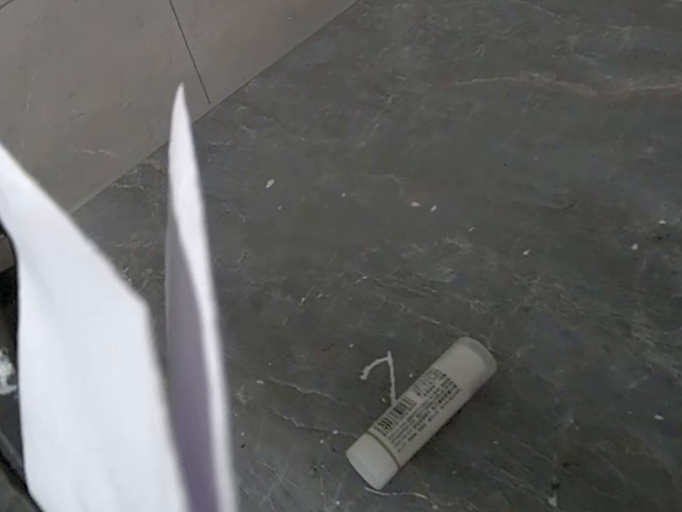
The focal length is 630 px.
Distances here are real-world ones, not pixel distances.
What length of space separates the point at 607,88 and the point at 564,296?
19.0cm

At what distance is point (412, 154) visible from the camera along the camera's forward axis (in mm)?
550

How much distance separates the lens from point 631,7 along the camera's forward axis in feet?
1.996

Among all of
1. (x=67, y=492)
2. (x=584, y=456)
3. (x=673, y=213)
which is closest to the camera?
(x=67, y=492)

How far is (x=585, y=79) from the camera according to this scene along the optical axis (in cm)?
56.3

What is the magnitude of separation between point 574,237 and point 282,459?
231 millimetres

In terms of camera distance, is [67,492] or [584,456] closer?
[67,492]

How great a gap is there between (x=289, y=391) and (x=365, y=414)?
52 millimetres

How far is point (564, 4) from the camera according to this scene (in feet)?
2.083

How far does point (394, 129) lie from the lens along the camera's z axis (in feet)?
1.886

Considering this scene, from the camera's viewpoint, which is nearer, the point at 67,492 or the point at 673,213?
the point at 67,492

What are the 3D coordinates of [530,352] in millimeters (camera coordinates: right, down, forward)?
(102, 53, 416)

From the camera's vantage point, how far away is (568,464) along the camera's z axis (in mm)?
371

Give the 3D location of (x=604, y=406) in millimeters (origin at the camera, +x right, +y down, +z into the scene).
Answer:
(131, 75, 389)

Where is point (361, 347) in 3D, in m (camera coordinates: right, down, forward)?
(0.008, 0.057, 0.439)

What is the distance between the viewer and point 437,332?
43.5cm

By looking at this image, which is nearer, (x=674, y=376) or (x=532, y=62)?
(x=674, y=376)

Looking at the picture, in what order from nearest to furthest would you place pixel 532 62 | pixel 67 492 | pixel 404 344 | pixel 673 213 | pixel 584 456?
pixel 67 492
pixel 584 456
pixel 404 344
pixel 673 213
pixel 532 62

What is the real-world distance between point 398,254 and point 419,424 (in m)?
0.142

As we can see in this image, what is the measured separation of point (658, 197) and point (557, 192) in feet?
0.181

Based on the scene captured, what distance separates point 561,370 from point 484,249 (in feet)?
0.316

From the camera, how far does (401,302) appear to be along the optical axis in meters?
0.457

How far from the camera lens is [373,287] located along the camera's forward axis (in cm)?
46.9
